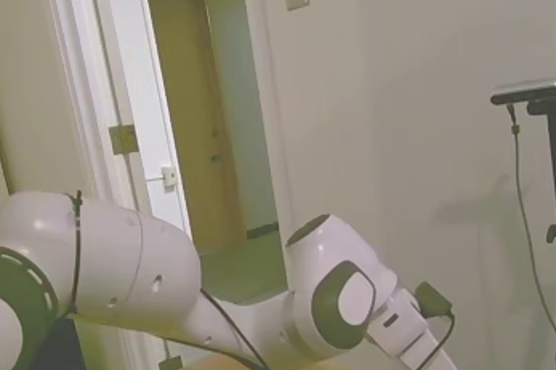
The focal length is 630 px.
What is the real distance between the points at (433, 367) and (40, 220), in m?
0.464
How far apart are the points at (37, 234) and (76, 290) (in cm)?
5.4
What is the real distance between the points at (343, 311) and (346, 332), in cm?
2.3
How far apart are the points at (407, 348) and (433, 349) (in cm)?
3.1
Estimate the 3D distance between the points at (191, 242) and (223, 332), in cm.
16.7
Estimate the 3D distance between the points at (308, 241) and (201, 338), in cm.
16.6
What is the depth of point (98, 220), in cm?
52.8
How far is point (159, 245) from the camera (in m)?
0.552
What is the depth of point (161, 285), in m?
0.551
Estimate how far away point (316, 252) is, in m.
0.735
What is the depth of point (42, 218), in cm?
50.0
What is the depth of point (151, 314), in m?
0.562
